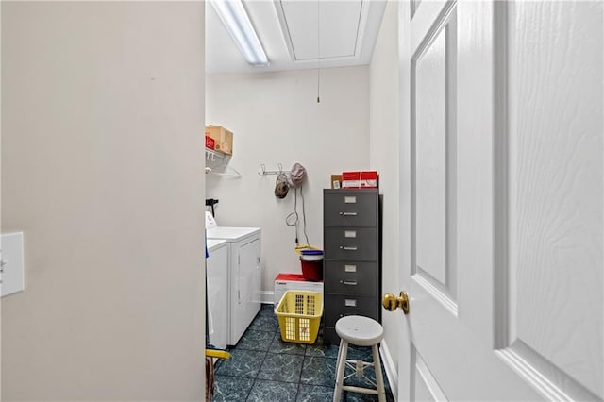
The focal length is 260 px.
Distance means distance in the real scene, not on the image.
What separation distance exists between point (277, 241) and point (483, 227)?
9.36 ft

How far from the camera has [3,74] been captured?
41cm

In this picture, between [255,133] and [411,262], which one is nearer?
[411,262]

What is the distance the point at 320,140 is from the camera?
3141mm

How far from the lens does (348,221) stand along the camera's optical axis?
2.25m

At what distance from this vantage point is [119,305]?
2.11 feet

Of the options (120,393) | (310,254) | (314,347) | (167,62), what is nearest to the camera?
(120,393)

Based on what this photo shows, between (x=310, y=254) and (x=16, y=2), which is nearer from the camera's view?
(x=16, y=2)

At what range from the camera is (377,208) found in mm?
2203

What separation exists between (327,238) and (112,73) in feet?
6.21

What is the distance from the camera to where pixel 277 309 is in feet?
7.88

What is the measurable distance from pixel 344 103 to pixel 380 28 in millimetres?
872

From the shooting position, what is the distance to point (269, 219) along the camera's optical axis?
3215 millimetres

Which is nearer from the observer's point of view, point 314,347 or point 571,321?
point 571,321

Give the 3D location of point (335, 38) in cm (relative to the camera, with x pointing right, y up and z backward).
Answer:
(32, 157, -254)

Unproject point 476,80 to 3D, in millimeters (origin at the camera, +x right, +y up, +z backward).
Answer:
(304, 210, -462)

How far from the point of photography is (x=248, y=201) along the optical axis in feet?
10.6

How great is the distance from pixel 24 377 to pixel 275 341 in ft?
6.83

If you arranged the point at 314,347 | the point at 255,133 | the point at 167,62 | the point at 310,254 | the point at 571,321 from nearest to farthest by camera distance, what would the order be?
the point at 571,321 → the point at 167,62 → the point at 314,347 → the point at 310,254 → the point at 255,133

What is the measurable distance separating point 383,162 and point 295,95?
1531 mm

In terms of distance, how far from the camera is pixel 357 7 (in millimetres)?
2143

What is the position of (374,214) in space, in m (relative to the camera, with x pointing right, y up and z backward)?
(0.60, -0.11, -2.21)

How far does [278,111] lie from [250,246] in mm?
1647
